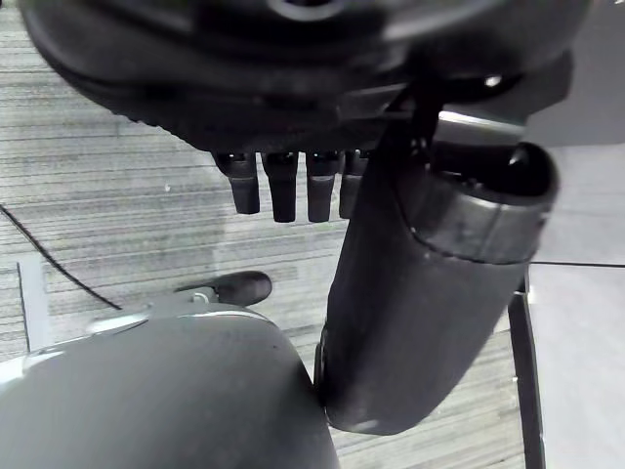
How much distance separates the camera from point (381, 76)? I need it in inches. Reply in plain English. Answer: Estimated at 1.8 inches.
Between point (30, 333) and point (488, 82), which is nearer the lens? Reply in plain English. Answer: Point (488, 82).
I need to know: is point (44, 408) nearer the camera than point (239, 234) is? Answer yes or no. Answer: Yes
